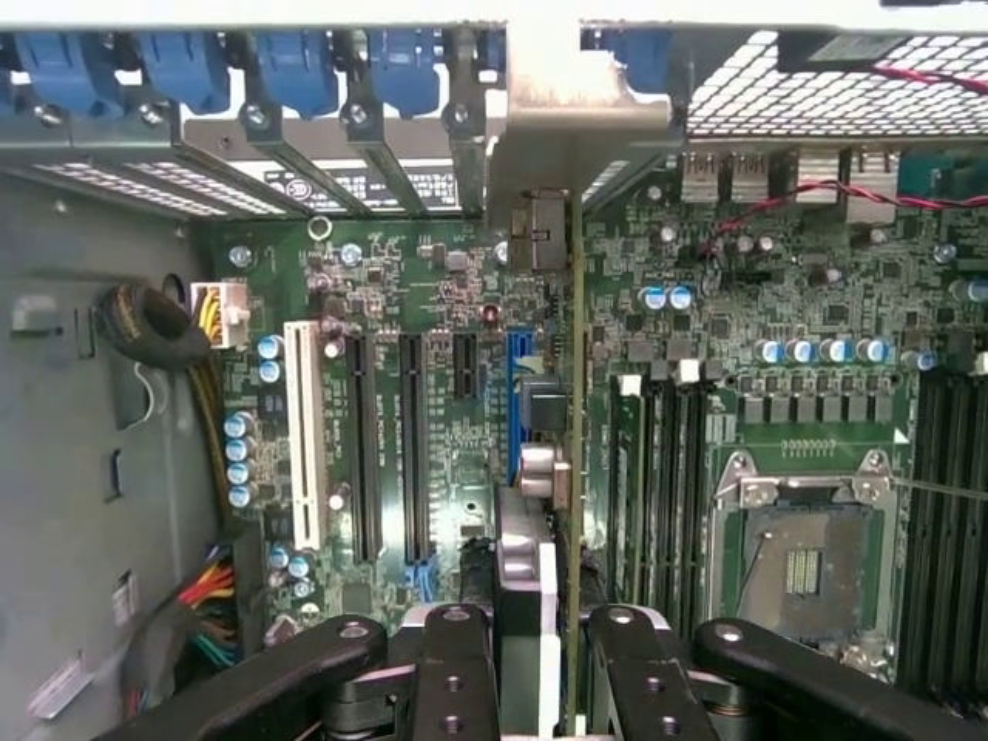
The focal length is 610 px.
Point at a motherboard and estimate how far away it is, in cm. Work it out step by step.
Location: (760, 351)
Edges: (224, 372), (915, 435)
Size in pixels = sqrt((915 - 224)^2 + (435 - 372)^2) = 694 px
Actual size ≈ 27.4 cm
Distance = focal length * actual size / size in pixels = 610 * 27.4 / 694 = 24.1 cm
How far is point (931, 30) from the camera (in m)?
0.08
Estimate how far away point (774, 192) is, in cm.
21.9
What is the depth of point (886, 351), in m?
0.23
